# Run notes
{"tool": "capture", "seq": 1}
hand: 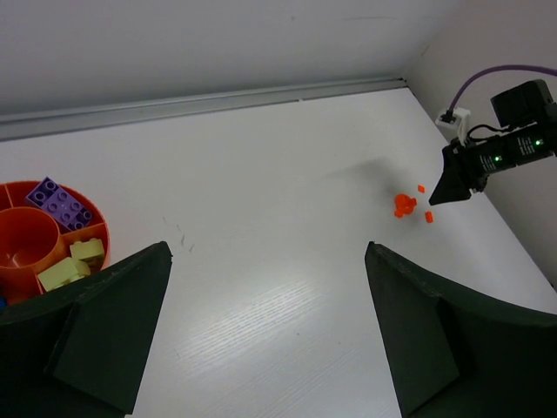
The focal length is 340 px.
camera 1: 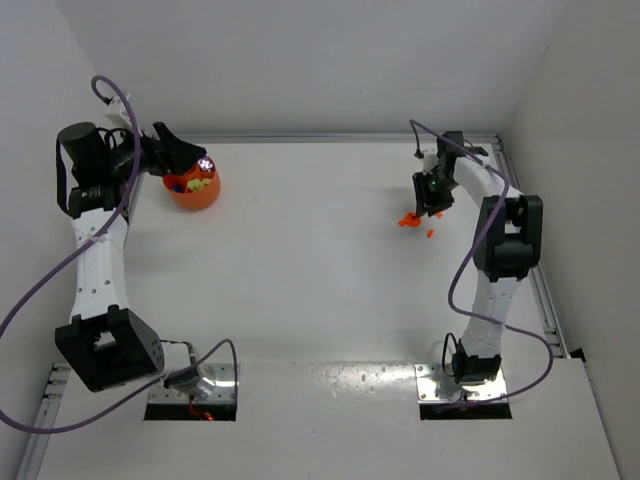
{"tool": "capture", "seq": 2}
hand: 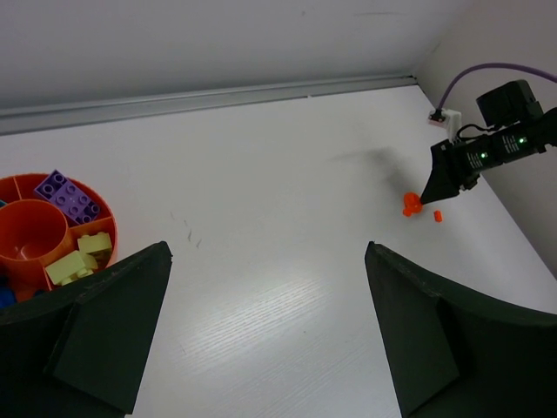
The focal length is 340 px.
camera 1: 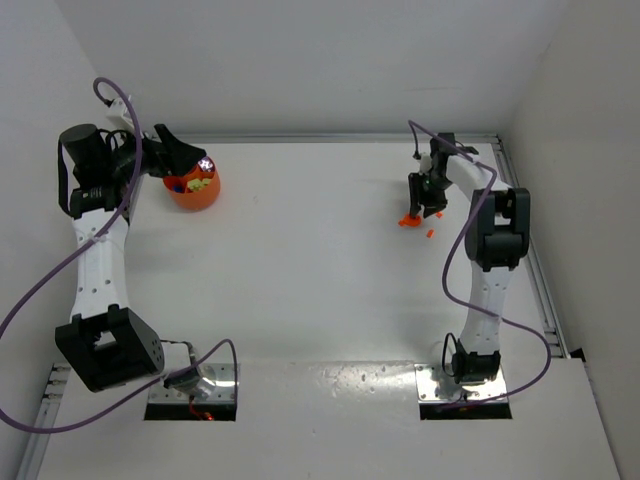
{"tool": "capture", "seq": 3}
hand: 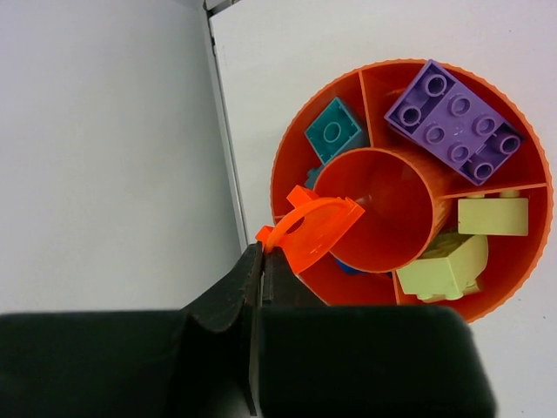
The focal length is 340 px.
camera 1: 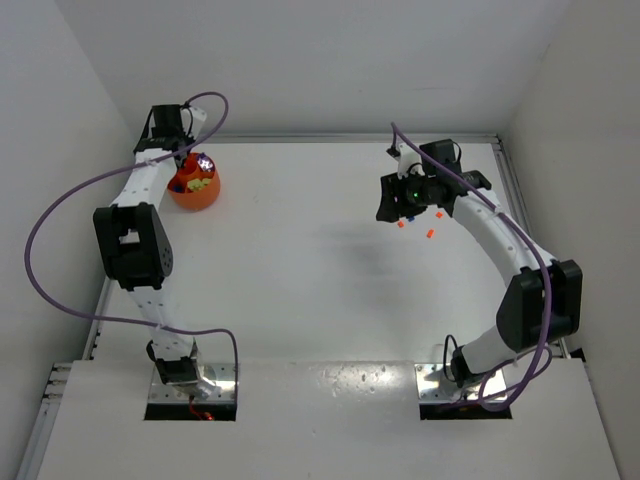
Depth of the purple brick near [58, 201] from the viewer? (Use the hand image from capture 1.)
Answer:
360 mm
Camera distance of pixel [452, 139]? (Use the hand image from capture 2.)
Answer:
610 mm
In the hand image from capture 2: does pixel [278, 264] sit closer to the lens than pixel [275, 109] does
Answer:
yep
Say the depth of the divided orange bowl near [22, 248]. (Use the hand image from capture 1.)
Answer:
380 mm
